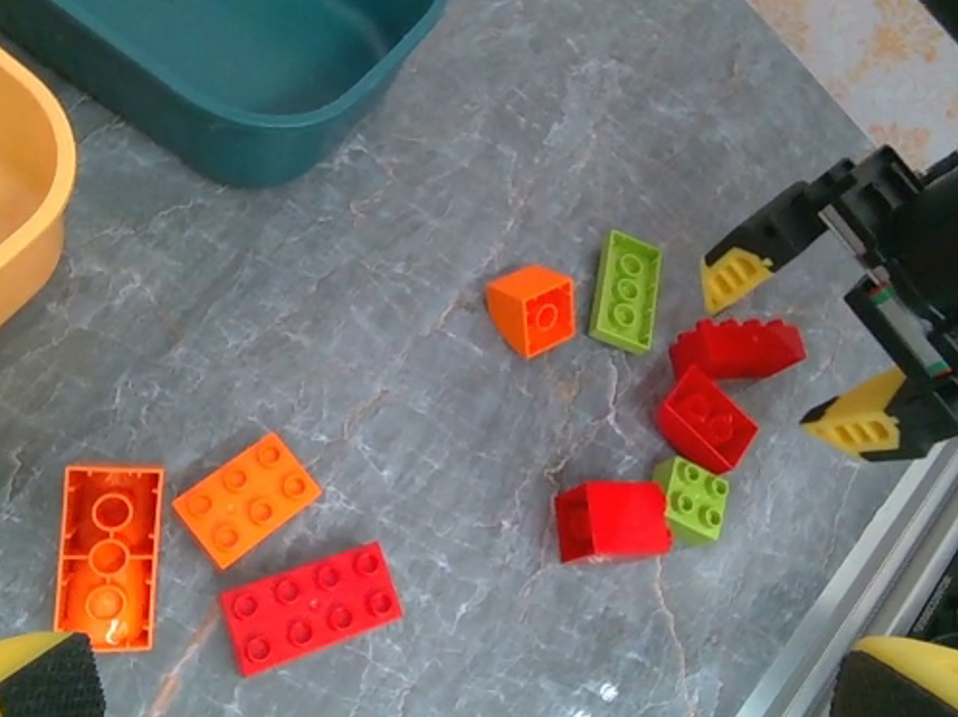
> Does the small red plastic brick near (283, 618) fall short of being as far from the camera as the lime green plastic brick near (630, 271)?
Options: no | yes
yes
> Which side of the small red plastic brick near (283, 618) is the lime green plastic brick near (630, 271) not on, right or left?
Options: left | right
left
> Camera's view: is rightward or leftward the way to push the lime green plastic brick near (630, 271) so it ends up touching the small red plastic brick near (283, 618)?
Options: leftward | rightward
leftward
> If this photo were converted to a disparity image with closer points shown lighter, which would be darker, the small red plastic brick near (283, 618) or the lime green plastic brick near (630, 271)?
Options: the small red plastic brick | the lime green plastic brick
the lime green plastic brick
